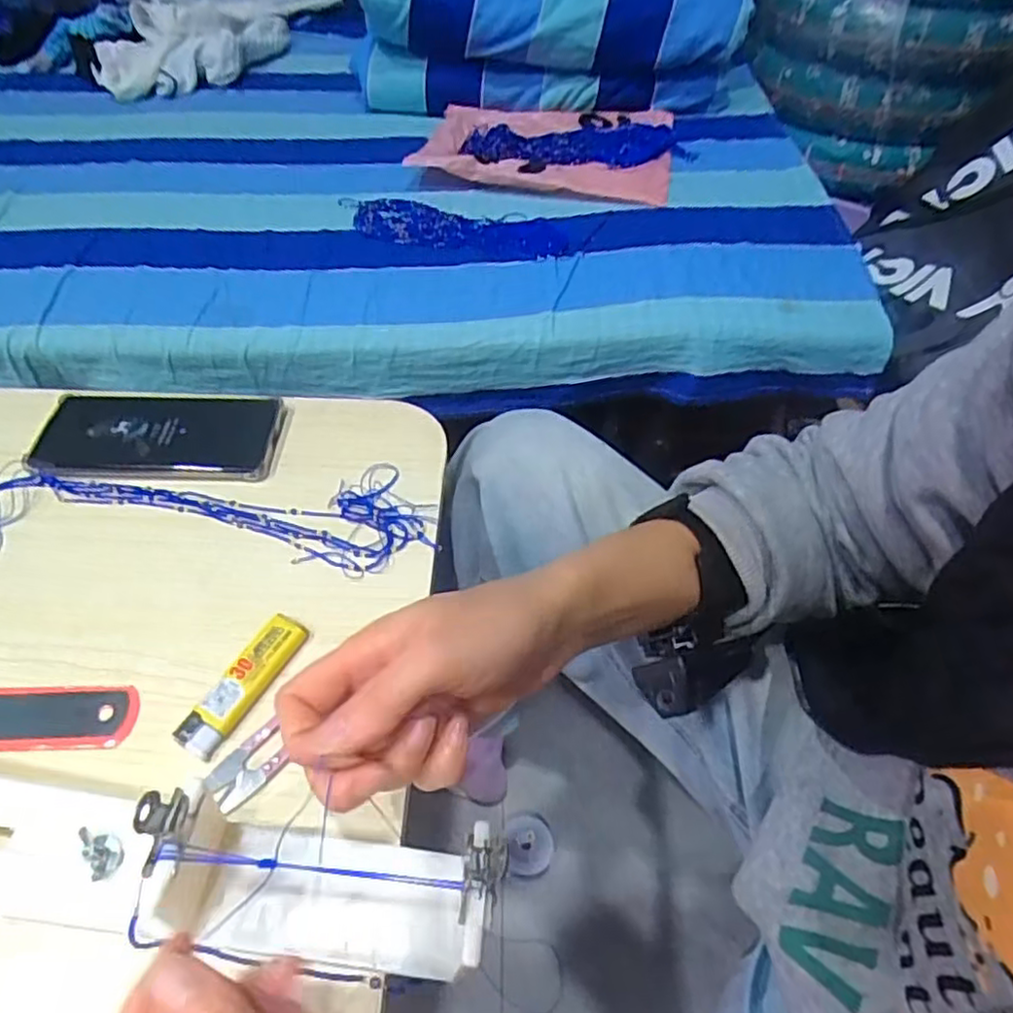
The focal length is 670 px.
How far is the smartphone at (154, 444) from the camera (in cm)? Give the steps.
Opposite edges: (39, 434), (279, 441)
Actual size parallel to the image plane ≈ 17.0 cm
Apparent size = sqrt((279 - 39)^2 + (441 - 434)^2) = 240 px
Distance from the camera = focal length * actual size / apparent size = 670 * 17.0 / 240 = 47.5 cm
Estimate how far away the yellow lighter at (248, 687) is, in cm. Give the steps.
Opposite edges: (295, 620), (187, 752)
Actual size parallel to the image plane ≈ 9.0 cm
Apparent size = sqrt((295 - 187)^2 + (752 - 620)^2) = 171 px
Distance from the camera = focal length * actual size / apparent size = 670 * 9.0 / 171 = 35.3 cm
